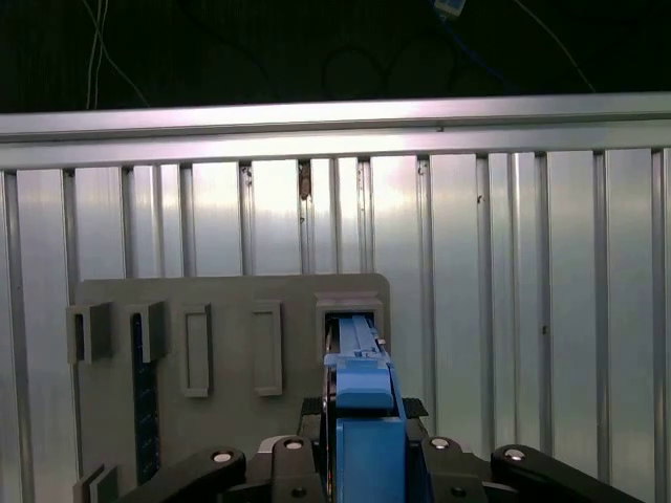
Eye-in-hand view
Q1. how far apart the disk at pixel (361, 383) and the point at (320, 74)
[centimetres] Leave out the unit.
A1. 106.1

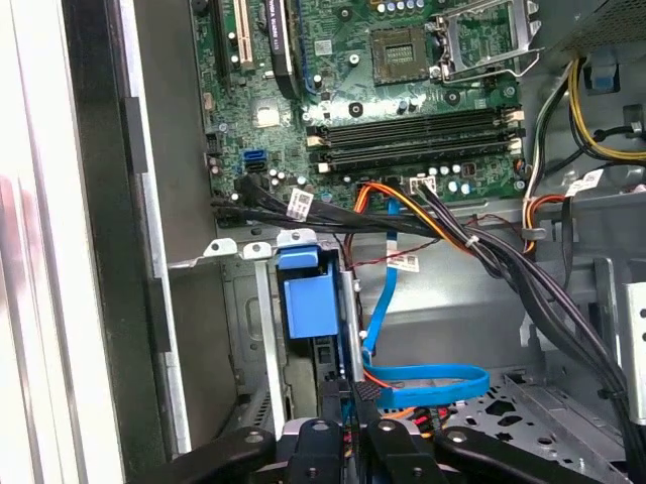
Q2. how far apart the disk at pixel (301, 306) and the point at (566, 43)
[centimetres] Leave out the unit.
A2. 25.1

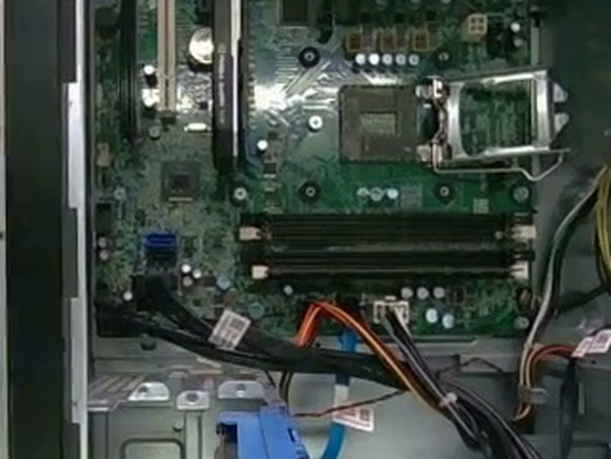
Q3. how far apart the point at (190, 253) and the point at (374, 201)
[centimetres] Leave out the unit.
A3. 10.6

